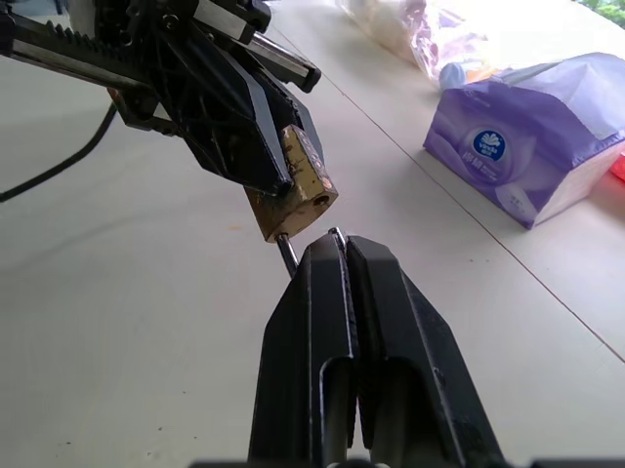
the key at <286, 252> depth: 11.4 centimeters
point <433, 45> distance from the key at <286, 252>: 36.5 centimeters
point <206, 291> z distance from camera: 24.0 centimeters
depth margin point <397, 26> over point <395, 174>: 8.6 centimeters
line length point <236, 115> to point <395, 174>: 26.1 centimeters
